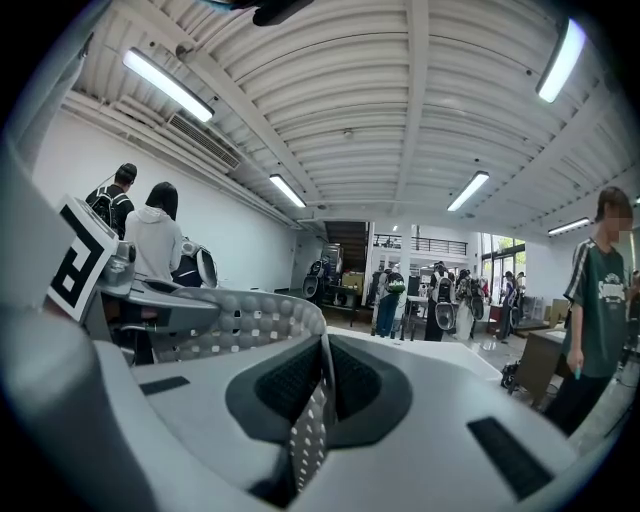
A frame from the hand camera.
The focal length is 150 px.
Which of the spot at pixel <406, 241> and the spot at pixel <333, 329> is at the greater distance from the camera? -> The spot at pixel <406, 241>, it's more distant.
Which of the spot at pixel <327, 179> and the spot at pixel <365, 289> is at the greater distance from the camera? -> The spot at pixel <365, 289>, it's more distant.
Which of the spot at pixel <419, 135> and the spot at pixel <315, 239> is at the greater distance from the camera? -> The spot at pixel <315, 239>, it's more distant.
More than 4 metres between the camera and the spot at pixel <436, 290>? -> No.
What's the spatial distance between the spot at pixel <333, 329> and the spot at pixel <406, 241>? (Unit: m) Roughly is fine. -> Roughly 2.9 metres in a straight line.
